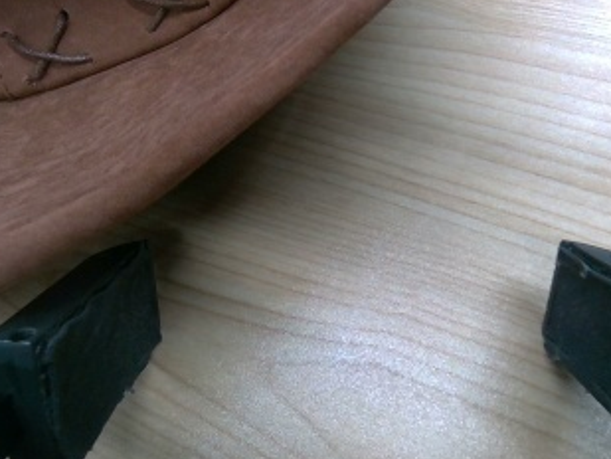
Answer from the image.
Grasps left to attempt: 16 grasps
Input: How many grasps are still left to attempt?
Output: There are 16 grasps left to attempt.
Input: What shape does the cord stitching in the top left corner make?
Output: An X shape
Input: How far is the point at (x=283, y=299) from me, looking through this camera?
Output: ~4.3 inches
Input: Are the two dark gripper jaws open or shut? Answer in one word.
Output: Open
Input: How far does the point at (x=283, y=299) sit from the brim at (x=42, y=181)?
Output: ~2.4 inches
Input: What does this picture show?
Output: A brown leather-like item with a curved edge and cord stitching, probably a hat, rests on a light wood-grain surface, with two dark gripper fingers in view at the lower left and right.
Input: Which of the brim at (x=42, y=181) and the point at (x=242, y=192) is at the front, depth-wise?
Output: The brim at (x=42, y=181)
